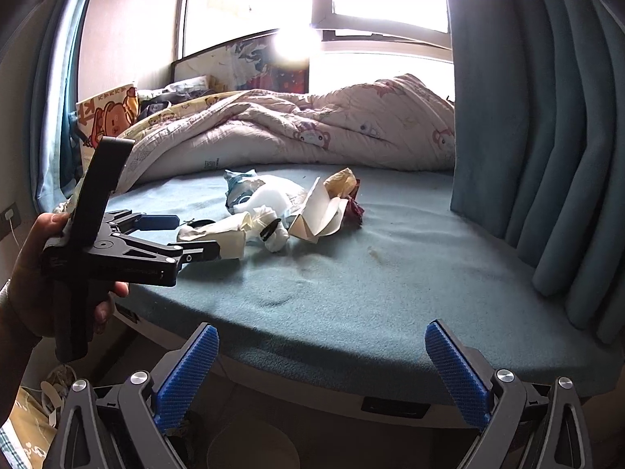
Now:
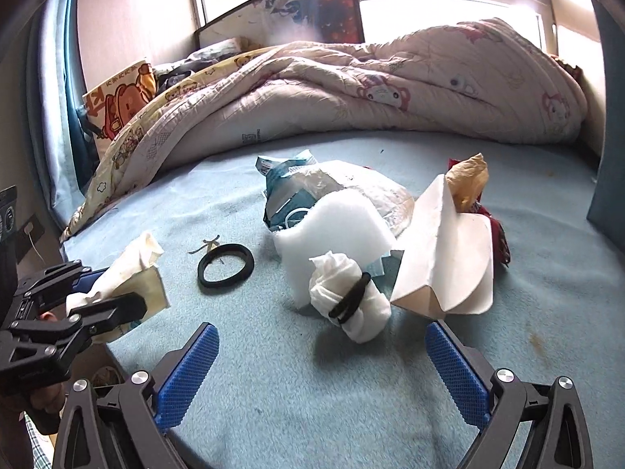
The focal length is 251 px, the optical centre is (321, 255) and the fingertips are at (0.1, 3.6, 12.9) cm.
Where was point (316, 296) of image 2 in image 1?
[256, 223]
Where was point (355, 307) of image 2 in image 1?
[272, 231]
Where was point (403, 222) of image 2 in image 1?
[300, 203]
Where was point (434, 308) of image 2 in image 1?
[309, 234]
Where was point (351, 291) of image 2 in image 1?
[271, 223]
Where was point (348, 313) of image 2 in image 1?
[268, 234]
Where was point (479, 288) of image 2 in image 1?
[331, 223]
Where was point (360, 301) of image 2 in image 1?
[274, 229]
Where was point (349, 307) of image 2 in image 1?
[269, 231]
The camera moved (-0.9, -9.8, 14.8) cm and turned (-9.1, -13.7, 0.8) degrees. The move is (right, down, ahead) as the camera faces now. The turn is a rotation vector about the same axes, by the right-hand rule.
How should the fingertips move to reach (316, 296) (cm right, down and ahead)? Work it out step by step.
Match in image 1: (256, 223)
Lens distortion: small
Corrected for the turn = (256, 223) rotated by (9.1, 13.7, -0.8) degrees = (316, 183)
Shift in y = 183 - 296 = -113 px
Pixels from centre = 183 - 255 = -72 px
Depth = (focal length * move down - pixels from centre * move ahead) / shift = (251 * (-9.8) - (-72) * 14.8) / (-113) = (-2459.8 - (-1065.6)) / (-113) = -1394.2 / (-113) = 12.3 cm
Right of the camera = (x - centre x) * depth / focal length = (316 - 321) * 12.3 / 251 = -0.2 cm
Down from the camera = (y - centre y) * depth / focal length = (296 - 255) * 12.3 / 251 = 2.0 cm
From the fingertips = (right, down, depth) - fingertips = (-0.2, 2.0, 12.3) - (0.1, 3.6, 12.9) = (-0.3, -1.6, -0.6) cm
Between the fingers? maybe
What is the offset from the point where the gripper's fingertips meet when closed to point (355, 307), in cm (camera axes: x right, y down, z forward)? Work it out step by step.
Match in image 1: (272, 231)
Lens distortion: small
Corrected for the turn = (272, 231) rotated by (9.1, 13.7, -0.8) degrees = (332, 191)
Shift in y = 191 - 307 = -116 px
Pixels from centre = 191 - 255 = -64 px
Depth = (focal length * move down - pixels from centre * move ahead) / shift = (251 * (-9.8) - (-64) * 14.8) / (-116) = (-2459.8 - (-947.2)) / (-116) = -1512.6 / (-116) = 13.0 cm
Right of the camera = (x - centre x) * depth / focal length = (355 - 321) * 13.0 / 251 = 1.8 cm
Down from the camera = (y - centre y) * depth / focal length = (307 - 255) * 13.0 / 251 = 2.7 cm
From the fingertips = (right, down, depth) - fingertips = (1.8, 2.7, 13.0) - (0.1, 3.6, 12.9) = (1.7, -0.9, 0.1) cm
Between the fingers? yes
